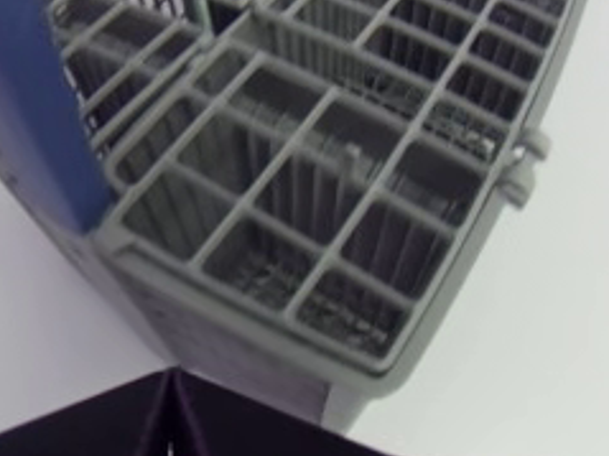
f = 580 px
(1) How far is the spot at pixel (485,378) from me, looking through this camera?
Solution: 21.4 centimetres
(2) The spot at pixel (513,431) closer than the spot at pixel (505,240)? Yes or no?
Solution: yes
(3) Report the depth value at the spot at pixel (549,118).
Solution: 27.5 centimetres
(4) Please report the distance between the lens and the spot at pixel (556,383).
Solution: 21.3 centimetres
